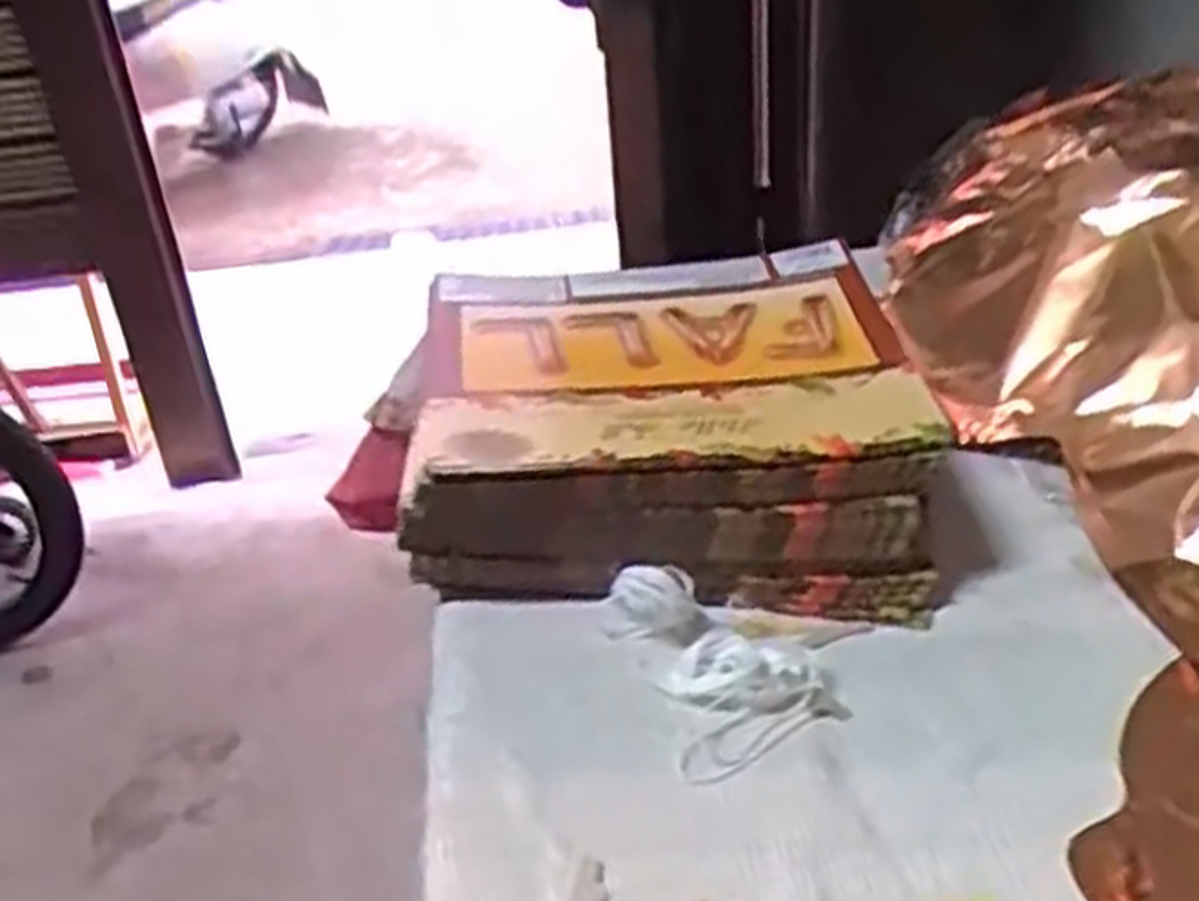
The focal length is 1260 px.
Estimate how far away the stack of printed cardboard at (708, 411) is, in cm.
54.5
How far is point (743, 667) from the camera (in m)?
0.445
